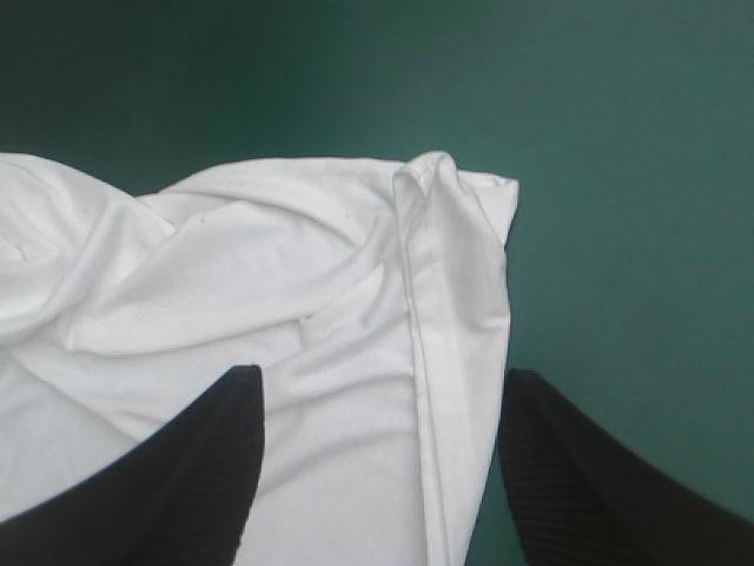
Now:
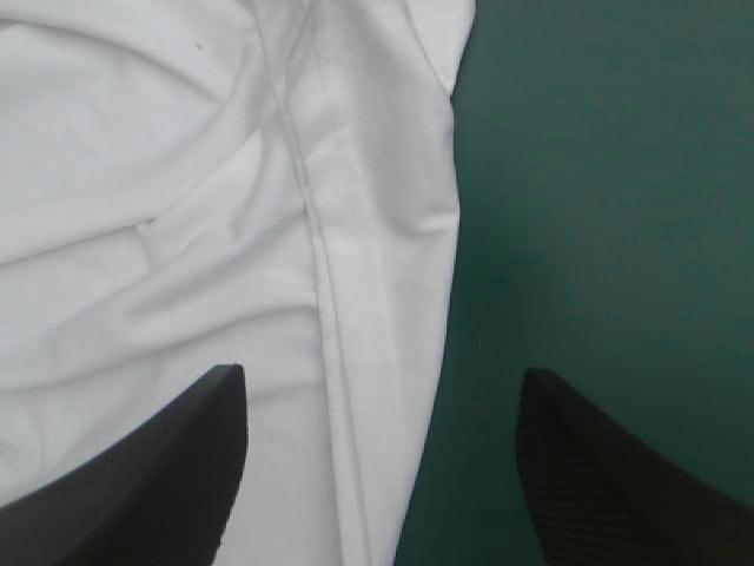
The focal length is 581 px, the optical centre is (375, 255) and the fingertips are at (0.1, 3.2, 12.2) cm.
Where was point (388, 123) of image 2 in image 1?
[465, 261]
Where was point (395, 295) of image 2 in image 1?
[466, 369]
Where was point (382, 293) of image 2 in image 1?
[458, 367]
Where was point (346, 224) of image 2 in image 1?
[435, 322]
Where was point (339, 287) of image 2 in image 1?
[429, 362]
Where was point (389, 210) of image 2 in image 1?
[463, 314]
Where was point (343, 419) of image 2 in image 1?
[430, 453]
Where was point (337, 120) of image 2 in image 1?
[434, 258]
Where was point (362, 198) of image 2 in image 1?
[446, 306]
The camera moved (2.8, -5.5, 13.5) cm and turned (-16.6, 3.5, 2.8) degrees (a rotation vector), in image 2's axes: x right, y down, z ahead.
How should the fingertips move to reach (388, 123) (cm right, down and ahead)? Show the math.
In image 1: (465, 261)
Lens distortion: small
Without the rotation = (465, 261) rotated by (16.6, -3.5, -2.8) degrees = (428, 85)
Disparity in x = 428 - 388 = 40 px
Pixels from centre = 428 - 375 = 53 px
Depth = (focal length * move right - pixels from centre * move ahead) / disparity = (581 * 2.8 - 53 * 13.5) / 40 = (1626.8 - 715.5) / 40 = 911.3 / 40 = 22.8 cm
Right of the camera = (x - centre x) * depth / focal length = (388 - 375) * 22.8 / 581 = 0.5 cm
Down from the camera = (y - centre y) * depth / focal length = (123 - 255) * 22.8 / 581 = -5.2 cm
From the fingertips = (right, down, depth) - fingertips = (0.5, -5.2, 22.8) - (0.1, 3.2, 12.2) = (0.4, -8.4, 10.6) cm
Between the fingers? no
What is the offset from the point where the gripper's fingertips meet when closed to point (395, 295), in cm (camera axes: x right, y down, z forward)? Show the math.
In image 1: (466, 369)
Lens distortion: small
Without the rotation = (466, 369) rotated by (16.6, -3.5, -2.8) degrees = (430, 195)
Disparity in y = 195 - 295 = -100 px
Pixels from centre = 195 - 255 = -60 px
Depth = (focal length * move down - pixels from centre * move ahead) / disparity = (581 * (-5.5) - (-60) * 13.5) / (-100) = (-3195.5 - (-810)) / (-100) = -2385.5 / (-100) = 23.9 cm
Right of the camera = (x - centre x) * depth / focal length = (395 - 375) * 23.9 / 581 = 0.8 cm
Down from the camera = (y - centre y) * depth / focal length = (295 - 255) * 23.9 / 581 = 1.6 cm
From the fingertips = (right, down, depth) - fingertips = (0.8, 1.6, 23.9) - (0.1, 3.2, 12.2) = (0.7, -1.6, 11.7) cm
Between the fingers? no
